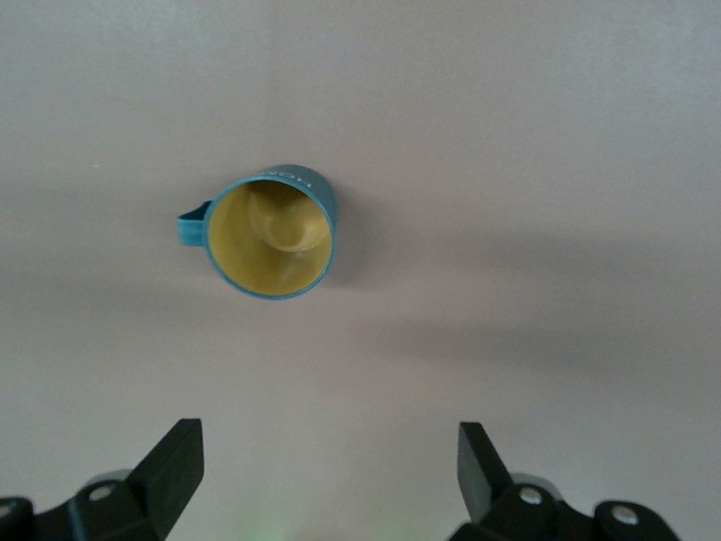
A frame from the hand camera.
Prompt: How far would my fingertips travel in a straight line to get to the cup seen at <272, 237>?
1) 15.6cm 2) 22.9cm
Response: 2) 22.9cm

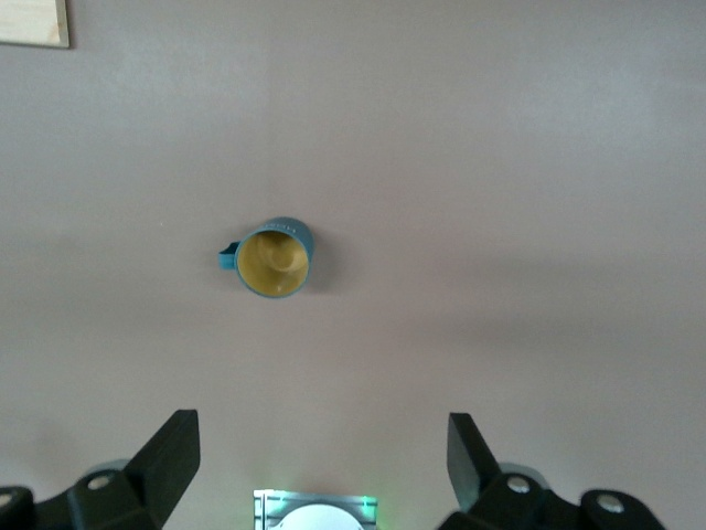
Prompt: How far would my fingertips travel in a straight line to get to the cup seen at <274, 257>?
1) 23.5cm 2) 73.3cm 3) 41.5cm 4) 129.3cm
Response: 3) 41.5cm

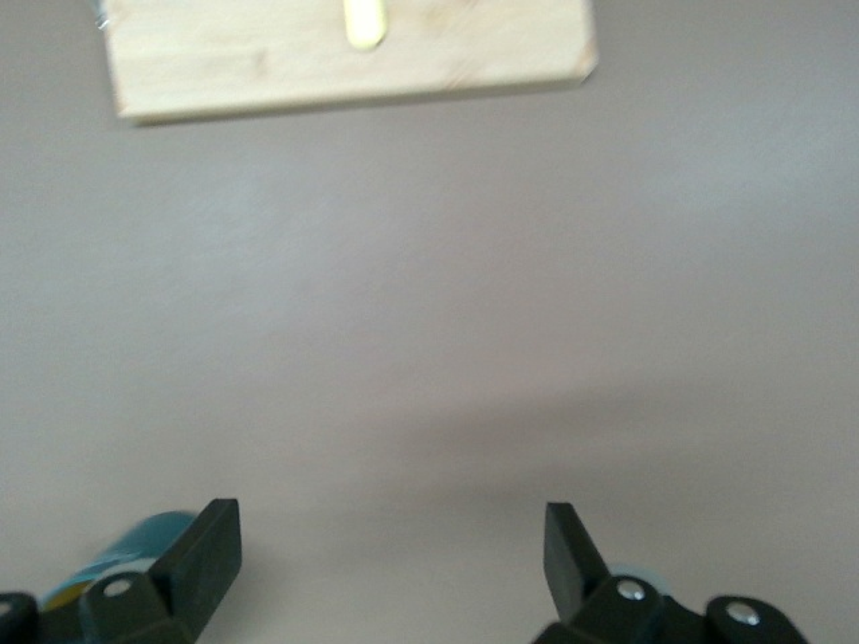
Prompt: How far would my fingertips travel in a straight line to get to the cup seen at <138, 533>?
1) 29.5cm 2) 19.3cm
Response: 1) 29.5cm

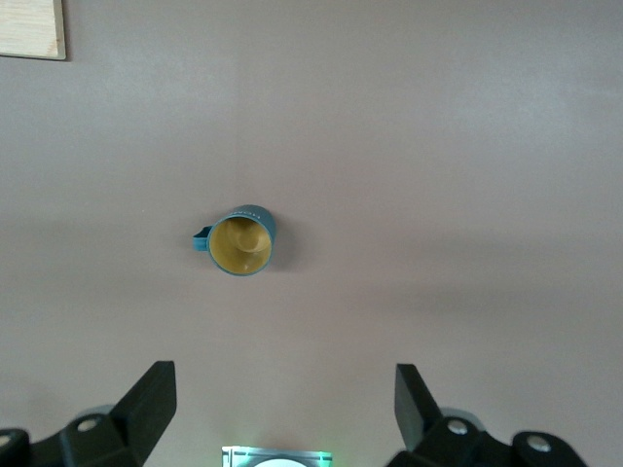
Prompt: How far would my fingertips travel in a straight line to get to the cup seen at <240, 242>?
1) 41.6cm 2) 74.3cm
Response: 1) 41.6cm

